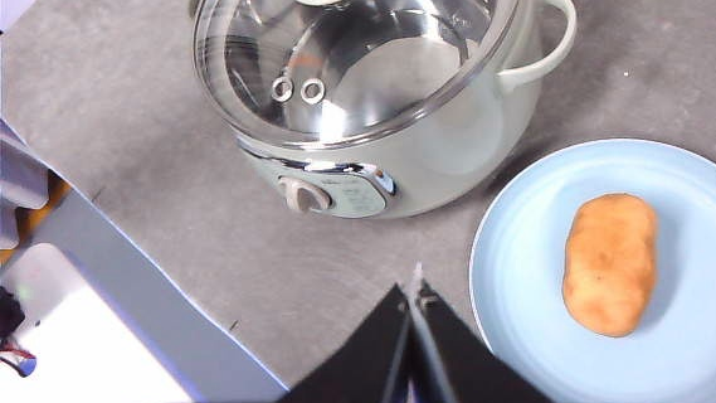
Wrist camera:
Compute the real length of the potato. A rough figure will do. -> 90 mm
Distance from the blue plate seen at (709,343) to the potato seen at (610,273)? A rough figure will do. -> 84 mm
